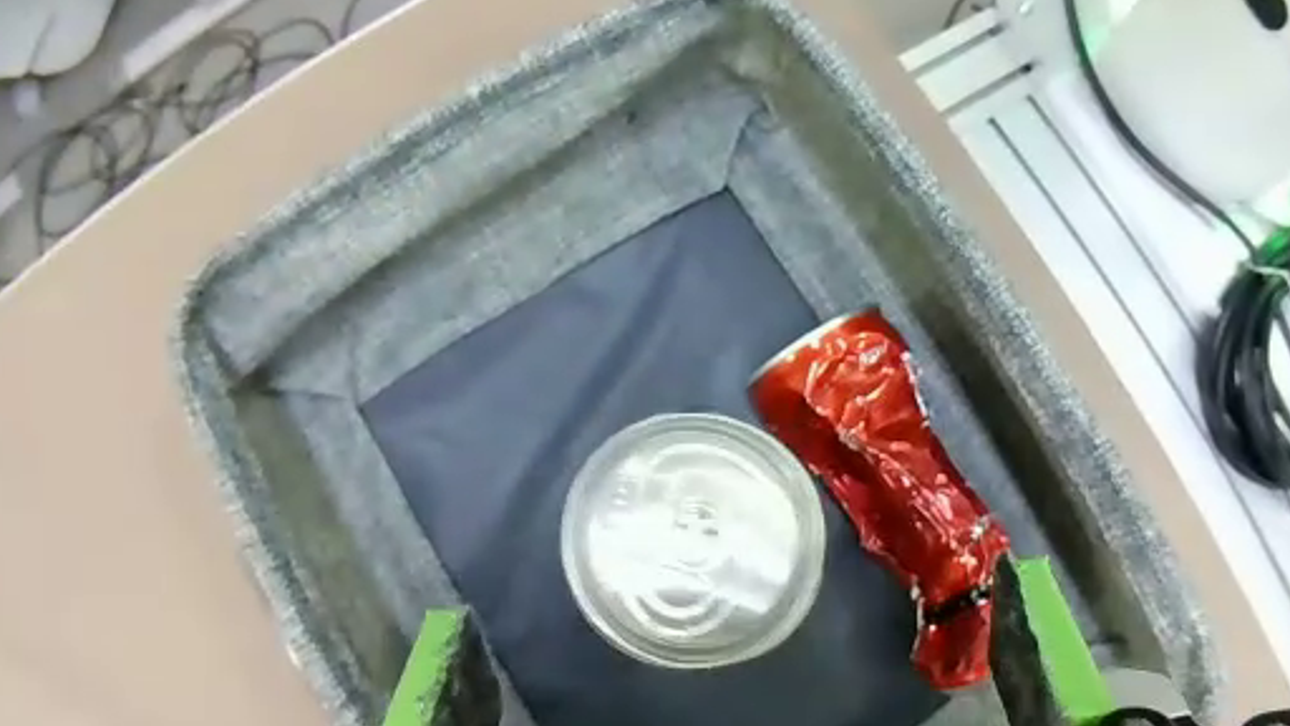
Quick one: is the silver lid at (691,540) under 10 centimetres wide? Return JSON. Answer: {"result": true}
